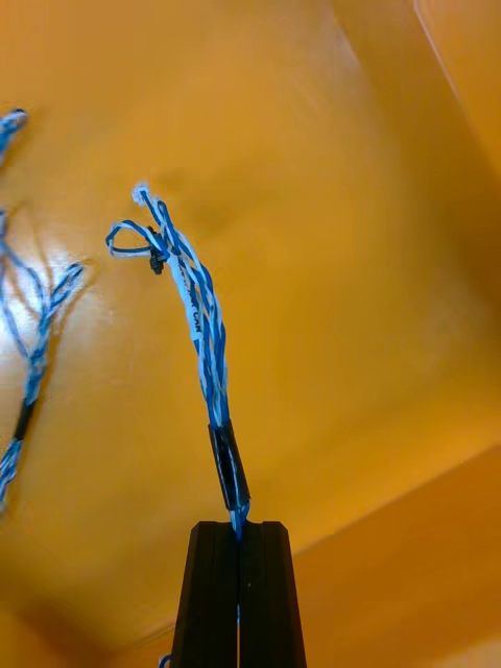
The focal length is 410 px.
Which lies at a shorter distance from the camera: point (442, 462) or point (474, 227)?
point (474, 227)

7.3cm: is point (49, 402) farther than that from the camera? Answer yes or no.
yes

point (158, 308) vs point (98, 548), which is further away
point (98, 548)

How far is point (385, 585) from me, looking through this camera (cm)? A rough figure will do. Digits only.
17

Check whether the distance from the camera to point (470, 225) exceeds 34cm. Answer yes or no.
no

